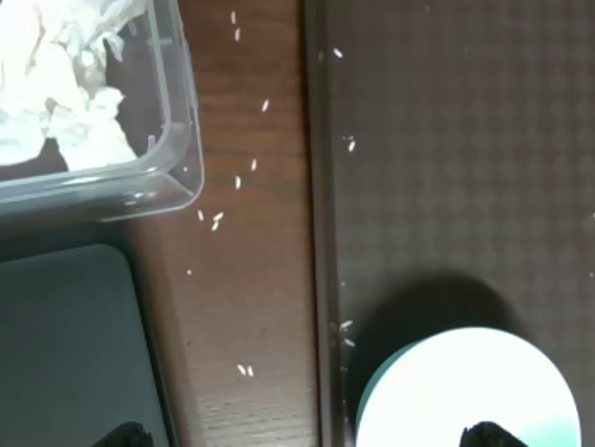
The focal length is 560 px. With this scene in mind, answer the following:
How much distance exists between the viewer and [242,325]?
30.4 cm

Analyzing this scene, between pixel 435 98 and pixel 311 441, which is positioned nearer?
pixel 311 441

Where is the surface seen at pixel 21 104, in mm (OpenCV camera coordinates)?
(-130, -55, 265)

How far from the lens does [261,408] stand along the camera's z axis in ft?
0.989

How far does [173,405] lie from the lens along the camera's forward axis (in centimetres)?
29.4

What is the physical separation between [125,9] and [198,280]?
0.137 meters

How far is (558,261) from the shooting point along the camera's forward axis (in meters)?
0.333

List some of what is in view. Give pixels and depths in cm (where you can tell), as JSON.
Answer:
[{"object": "brown serving tray", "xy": [539, 154], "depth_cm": 33.6}, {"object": "clear tub", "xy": [164, 161]}, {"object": "mint bowl", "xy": [471, 418]}]

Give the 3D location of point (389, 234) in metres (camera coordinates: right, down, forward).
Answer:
(0.053, 0.007, 0.317)

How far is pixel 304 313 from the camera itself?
1.016ft

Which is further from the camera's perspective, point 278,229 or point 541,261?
point 541,261

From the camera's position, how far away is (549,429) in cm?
29.9

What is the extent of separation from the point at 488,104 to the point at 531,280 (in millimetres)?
108

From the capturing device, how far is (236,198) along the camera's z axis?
0.308 meters

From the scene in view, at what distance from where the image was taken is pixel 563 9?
1.134 ft

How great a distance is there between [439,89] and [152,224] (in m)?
0.181

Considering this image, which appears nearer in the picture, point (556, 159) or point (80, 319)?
point (80, 319)

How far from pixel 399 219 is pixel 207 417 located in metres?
0.154
